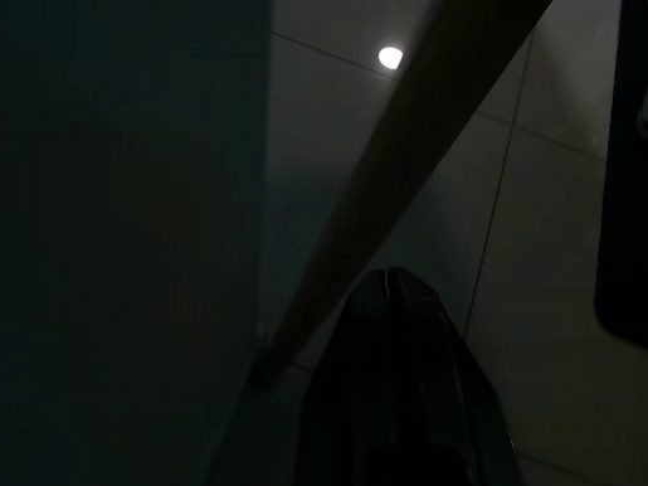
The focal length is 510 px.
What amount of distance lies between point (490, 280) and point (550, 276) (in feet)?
0.38

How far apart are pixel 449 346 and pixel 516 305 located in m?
0.81

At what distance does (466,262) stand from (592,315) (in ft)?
0.78

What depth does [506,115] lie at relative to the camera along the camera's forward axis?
100.0 centimetres

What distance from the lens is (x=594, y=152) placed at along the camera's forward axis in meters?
0.99

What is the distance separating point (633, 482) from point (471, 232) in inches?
18.00

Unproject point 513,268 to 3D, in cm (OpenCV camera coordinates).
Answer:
(33.1, 4.5, 85.7)

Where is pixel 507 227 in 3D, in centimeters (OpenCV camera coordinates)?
(33.3, -2.8, 89.0)

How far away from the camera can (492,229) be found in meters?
0.88

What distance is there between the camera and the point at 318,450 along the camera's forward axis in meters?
0.07

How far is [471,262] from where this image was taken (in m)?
0.85

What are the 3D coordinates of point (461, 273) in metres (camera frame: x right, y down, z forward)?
(0.232, 0.053, 0.841)

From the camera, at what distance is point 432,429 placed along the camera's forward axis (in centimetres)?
6.9

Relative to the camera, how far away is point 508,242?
0.88 metres

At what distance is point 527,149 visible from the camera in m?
0.97

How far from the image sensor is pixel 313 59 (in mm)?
985
